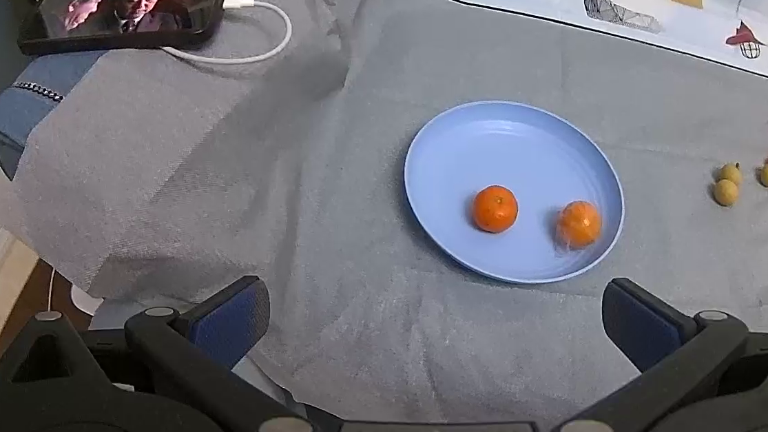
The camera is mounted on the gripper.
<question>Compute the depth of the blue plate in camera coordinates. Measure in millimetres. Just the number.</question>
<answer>478</answer>
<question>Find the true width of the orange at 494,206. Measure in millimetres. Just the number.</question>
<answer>37</answer>
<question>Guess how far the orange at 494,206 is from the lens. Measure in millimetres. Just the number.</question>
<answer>412</answer>
